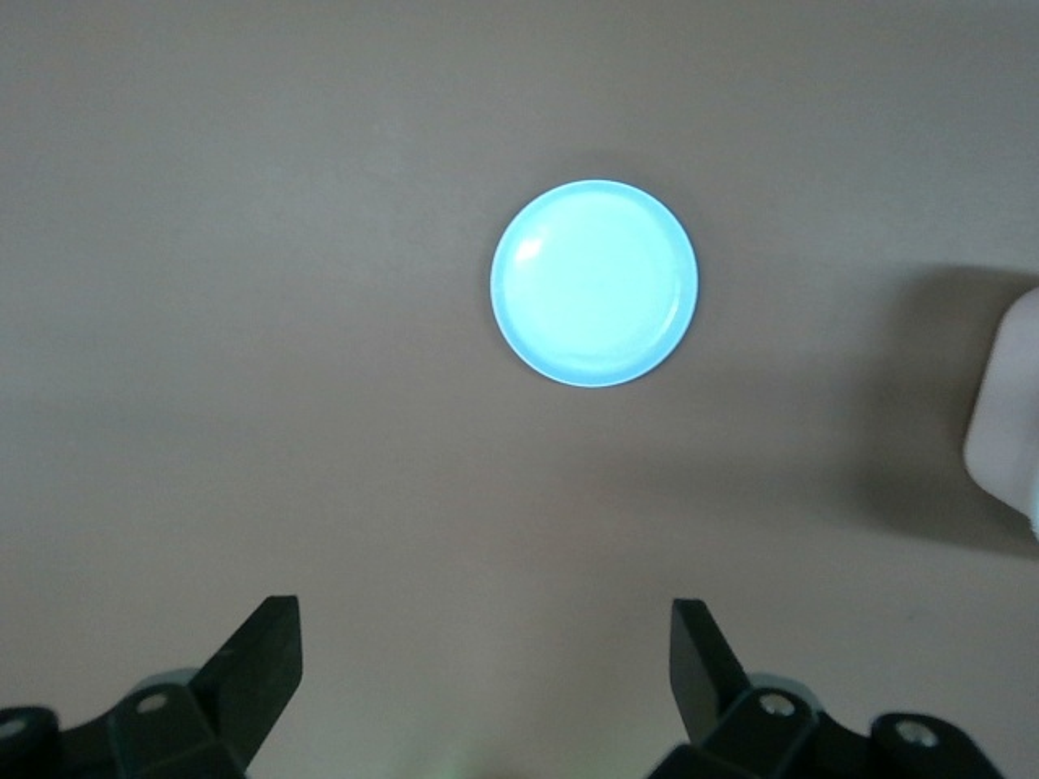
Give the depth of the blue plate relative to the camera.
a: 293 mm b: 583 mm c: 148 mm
b
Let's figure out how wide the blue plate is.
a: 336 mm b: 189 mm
b
